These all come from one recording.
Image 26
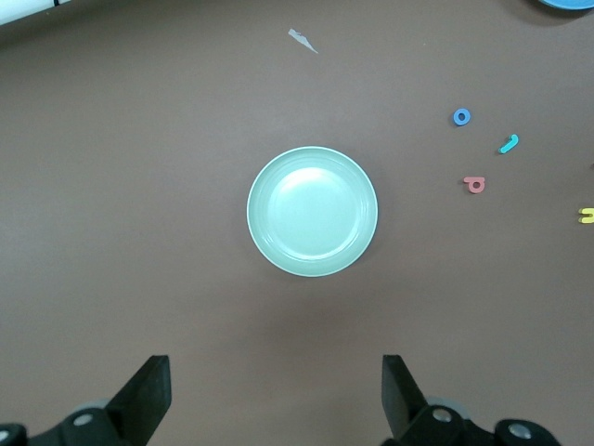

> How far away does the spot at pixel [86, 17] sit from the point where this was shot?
approximately 54.5 cm
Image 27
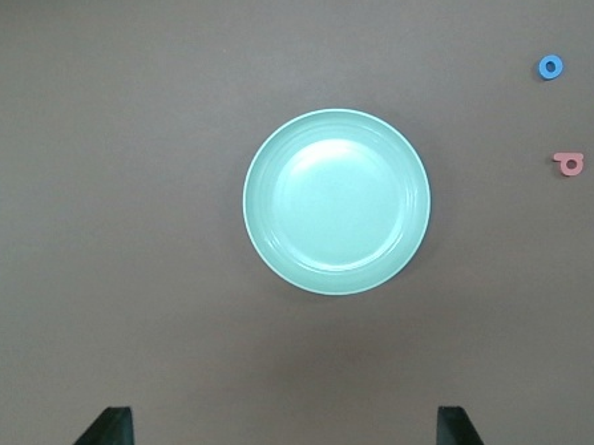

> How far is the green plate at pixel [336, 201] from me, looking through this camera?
approximately 56.0 cm
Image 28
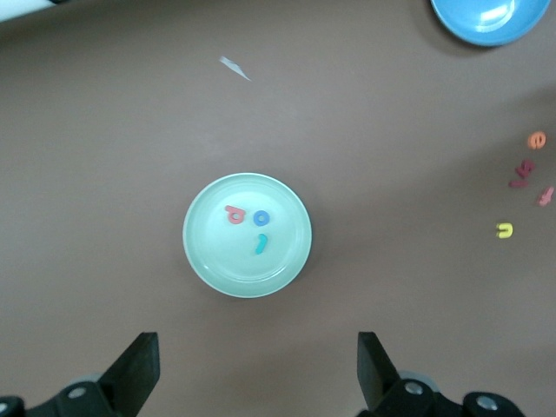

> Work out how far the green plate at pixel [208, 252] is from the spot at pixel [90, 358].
approximately 27.0 cm
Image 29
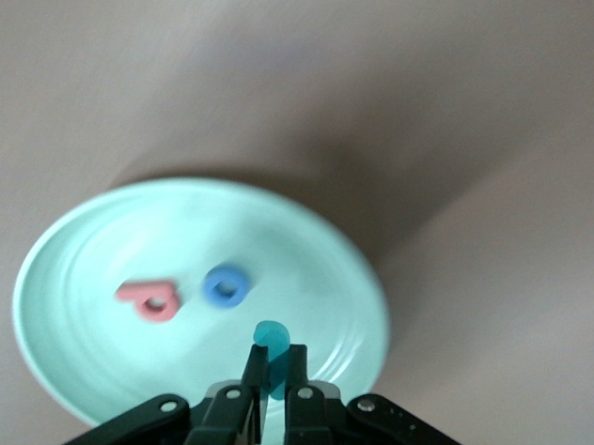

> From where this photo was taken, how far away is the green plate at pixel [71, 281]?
approximately 19.8 cm
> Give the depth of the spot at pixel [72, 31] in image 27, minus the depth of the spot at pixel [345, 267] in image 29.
37.8 cm
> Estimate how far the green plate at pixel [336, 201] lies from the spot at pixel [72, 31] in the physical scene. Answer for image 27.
approximately 34.1 cm
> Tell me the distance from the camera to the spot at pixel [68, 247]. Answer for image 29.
approximately 18.3 cm
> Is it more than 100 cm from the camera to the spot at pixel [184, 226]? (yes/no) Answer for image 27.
no
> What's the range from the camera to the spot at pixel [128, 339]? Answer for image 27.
approximately 59.7 cm
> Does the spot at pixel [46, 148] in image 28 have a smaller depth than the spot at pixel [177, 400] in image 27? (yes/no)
yes
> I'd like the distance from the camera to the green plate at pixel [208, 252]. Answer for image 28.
approximately 53.5 cm
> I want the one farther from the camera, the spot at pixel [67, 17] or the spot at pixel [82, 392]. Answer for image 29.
the spot at pixel [82, 392]
